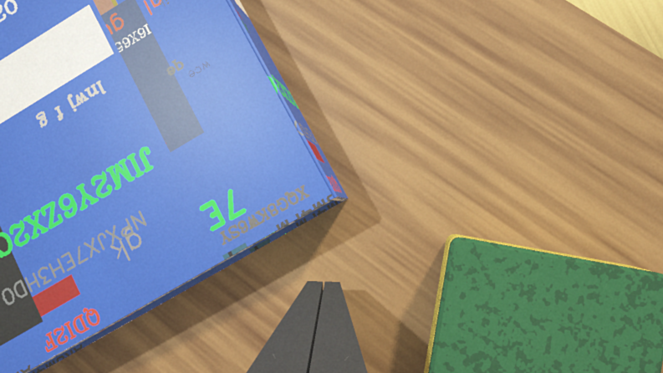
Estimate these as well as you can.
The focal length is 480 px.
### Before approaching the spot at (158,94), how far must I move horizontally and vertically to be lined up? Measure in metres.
Getting the TCP in line with the spot at (158,94) takes 0.051 meters left and 0.062 meters up.

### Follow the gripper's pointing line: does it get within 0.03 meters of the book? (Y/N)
N.

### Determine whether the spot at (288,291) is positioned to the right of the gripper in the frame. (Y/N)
N.

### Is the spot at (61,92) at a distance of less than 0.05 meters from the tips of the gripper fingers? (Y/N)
N.

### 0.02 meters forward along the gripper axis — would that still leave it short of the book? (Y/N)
N.

